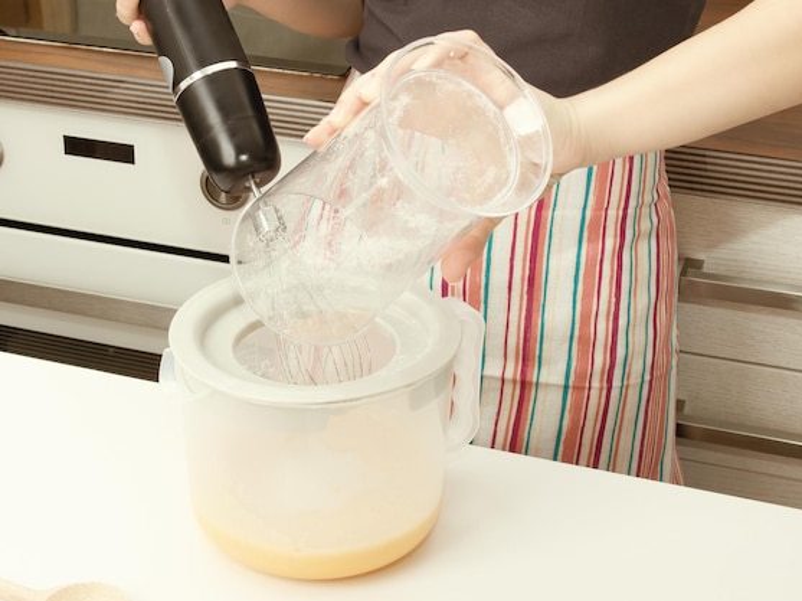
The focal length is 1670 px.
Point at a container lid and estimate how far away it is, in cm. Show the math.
Position in the image: (246, 350)
Edges: (172, 348), (457, 348)
Size in the image = 457 - 172 = 285 px
Actual size ≈ 15.7 cm
Depth = focal length * actual size / size in the image = 1670 * 15.7 / 285 = 92.0 cm
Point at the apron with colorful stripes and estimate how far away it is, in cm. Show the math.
Position in the image: (583, 323)
Edges: (575, 461), (592, 167)
Size in the image = sqrt((592 - 575)^2 + (461 - 167)^2) = 294 px
Actual size ≈ 23.0 cm
Depth = focal length * actual size / size in the image = 1670 * 23.0 / 294 = 130.6 cm
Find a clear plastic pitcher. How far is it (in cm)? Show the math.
Position in the image: (392, 190)
Edges: (257, 312), (519, 78)
Size in the image = sqrt((519 - 257)^2 + (312 - 78)^2) = 351 px
Actual size ≈ 18.7 cm
Depth = focal length * actual size / size in the image = 1670 * 18.7 / 351 = 89.0 cm
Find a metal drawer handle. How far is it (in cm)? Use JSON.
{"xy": [786, 443], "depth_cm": 157.3}
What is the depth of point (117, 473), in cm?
98.9
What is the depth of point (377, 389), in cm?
86.5
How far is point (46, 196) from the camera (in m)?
1.663
